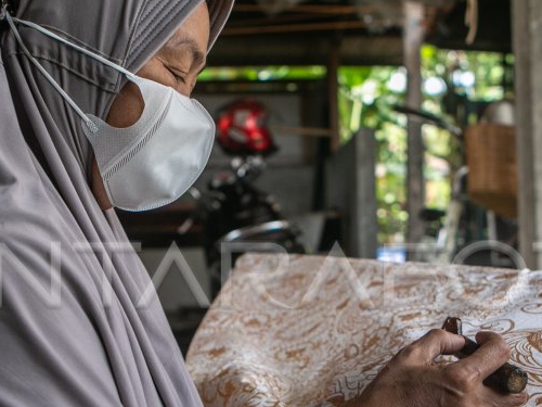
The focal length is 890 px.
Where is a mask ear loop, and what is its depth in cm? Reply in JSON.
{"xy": [74, 46], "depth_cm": 80.0}
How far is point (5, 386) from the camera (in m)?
0.647
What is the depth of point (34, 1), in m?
0.800
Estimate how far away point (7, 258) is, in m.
0.673
